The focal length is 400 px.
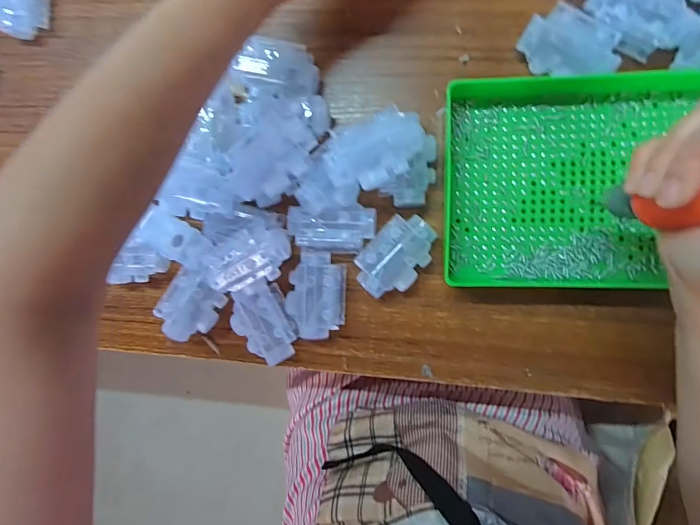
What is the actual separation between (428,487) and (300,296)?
0.694 ft

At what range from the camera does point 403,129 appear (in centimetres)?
28.4

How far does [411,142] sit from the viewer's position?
0.943 feet

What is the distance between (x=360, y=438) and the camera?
1.400 feet

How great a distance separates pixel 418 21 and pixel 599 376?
321mm

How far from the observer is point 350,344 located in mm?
346

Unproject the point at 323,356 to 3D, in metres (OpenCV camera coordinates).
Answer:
(-0.023, 0.082, 0.348)

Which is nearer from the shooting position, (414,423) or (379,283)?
(379,283)

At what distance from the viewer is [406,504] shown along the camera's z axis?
363 mm

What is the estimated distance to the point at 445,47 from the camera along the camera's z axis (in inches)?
12.83

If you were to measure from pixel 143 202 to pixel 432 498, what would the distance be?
13.28 inches

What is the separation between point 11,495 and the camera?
154 mm

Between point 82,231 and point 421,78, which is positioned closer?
point 82,231

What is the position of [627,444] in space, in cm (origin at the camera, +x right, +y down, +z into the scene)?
(32.5, 21.3, 47.0)

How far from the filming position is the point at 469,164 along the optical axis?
12.40 inches

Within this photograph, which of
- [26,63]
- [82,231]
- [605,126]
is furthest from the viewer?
[26,63]

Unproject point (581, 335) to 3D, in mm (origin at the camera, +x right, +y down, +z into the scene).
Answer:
(185, 58, 320)

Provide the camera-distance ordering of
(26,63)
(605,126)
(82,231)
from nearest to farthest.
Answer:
(82,231)
(605,126)
(26,63)

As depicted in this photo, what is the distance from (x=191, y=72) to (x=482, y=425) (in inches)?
15.53

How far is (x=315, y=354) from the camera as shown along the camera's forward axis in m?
0.35

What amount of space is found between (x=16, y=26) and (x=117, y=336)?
0.28 m

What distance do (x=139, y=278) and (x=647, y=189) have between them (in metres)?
0.36
